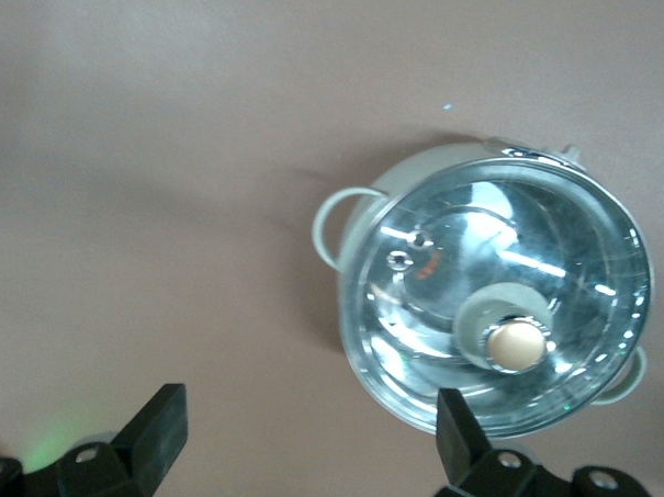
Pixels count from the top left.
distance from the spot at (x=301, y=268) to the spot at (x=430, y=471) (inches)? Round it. A string stretched from the spot at (x=301, y=268) to the spot at (x=430, y=471) would measure 12 inches.
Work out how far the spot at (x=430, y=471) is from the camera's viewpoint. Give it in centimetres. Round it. The z-distance from the camera to the spot at (x=430, y=471) is 54 centimetres.
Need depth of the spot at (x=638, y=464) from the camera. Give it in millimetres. The depth of the spot at (x=638, y=464) is 516 millimetres.
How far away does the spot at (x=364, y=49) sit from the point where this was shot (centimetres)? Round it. The estimated depth of the spot at (x=364, y=49) from the camera is 41 centimetres.
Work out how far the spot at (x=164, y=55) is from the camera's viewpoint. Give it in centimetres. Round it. The spot at (x=164, y=55) appears at a camera distance of 42 centimetres.
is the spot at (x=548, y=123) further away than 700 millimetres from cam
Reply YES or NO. NO
